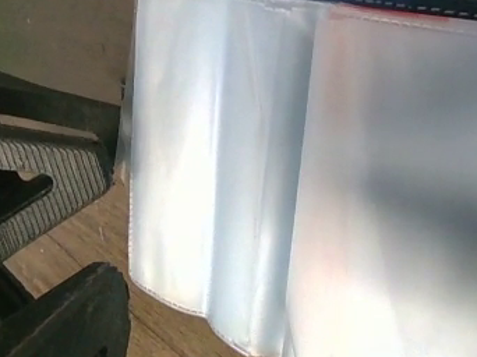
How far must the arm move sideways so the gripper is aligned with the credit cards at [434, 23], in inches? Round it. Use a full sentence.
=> The off-center distance of the credit cards at [434, 23] from the gripper centerline is 1 in to the right.
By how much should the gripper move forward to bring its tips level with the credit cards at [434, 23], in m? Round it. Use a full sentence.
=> To be level with the credit cards at [434, 23], the gripper must still advance 0.03 m.
